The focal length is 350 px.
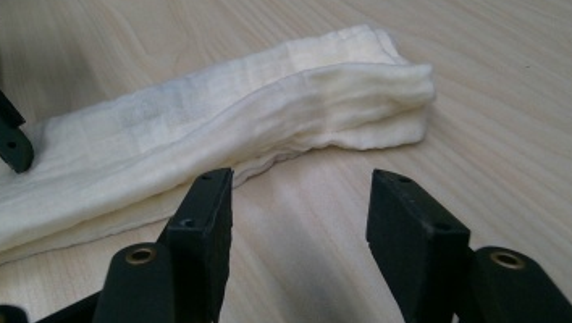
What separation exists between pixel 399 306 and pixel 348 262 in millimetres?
50

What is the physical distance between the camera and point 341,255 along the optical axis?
131mm

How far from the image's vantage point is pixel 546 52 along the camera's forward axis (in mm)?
190

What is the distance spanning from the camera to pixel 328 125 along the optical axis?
0.520 ft

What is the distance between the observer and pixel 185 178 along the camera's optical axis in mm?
144

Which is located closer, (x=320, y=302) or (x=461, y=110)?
(x=320, y=302)

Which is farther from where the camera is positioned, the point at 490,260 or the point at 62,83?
the point at 62,83

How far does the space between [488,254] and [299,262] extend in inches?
2.87

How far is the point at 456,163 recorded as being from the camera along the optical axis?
0.500 ft

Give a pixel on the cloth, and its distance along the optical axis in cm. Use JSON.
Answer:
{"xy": [248, 104], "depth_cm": 14.6}

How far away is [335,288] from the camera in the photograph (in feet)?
0.409

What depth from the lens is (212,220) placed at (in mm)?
70

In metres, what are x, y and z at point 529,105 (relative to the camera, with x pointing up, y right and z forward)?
(0.026, 0.113, 0.170)

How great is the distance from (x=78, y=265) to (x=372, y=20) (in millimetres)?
199

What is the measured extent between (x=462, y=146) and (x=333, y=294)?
0.088m

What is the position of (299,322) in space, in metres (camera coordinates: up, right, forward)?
(-0.055, 0.005, 0.119)

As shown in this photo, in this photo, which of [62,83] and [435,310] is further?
[62,83]

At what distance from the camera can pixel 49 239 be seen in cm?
13.9
